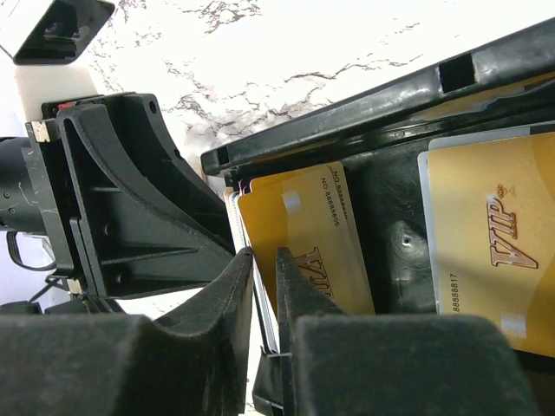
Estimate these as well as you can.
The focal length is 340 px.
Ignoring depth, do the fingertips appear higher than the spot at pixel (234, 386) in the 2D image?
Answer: Yes.
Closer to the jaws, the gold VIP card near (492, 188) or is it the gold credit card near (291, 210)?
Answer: The hand is nearer to either the gold VIP card near (492, 188) or the gold credit card near (291, 210), and that one is the gold credit card.
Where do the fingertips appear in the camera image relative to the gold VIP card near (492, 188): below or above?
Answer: In the camera image, the fingertips are below the gold VIP card near (492, 188).
